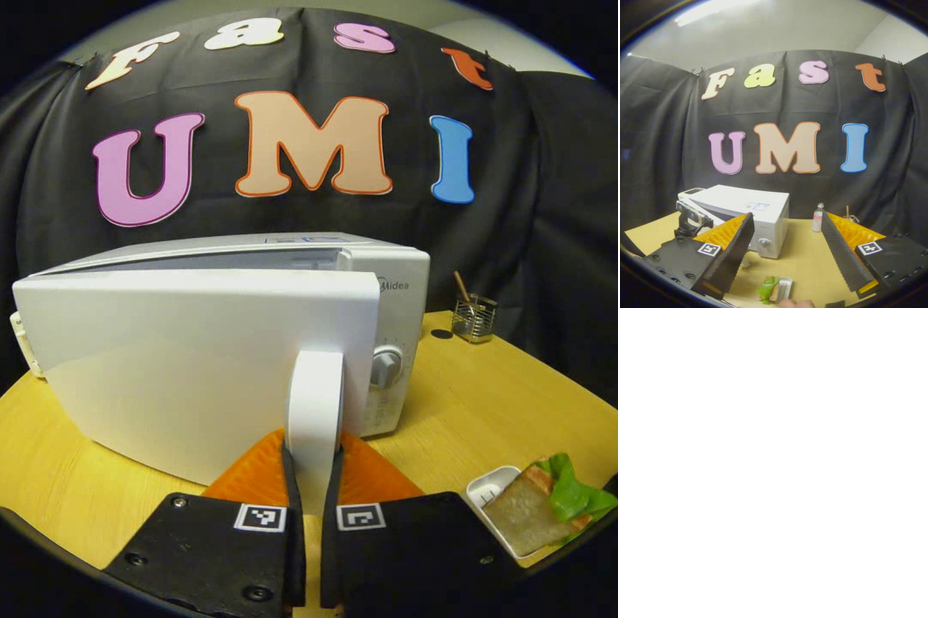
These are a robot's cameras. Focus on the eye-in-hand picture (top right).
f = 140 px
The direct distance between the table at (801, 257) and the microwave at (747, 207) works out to 13.2 inches.
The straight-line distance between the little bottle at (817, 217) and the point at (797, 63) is 41.6 inches.
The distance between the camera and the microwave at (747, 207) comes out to 18.7 inches.
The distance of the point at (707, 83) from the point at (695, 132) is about 18.6 inches.
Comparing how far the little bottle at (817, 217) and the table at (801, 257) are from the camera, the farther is the little bottle.
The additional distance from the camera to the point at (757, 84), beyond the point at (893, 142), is 8.2 inches.
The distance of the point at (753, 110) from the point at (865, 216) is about 41.8 inches.
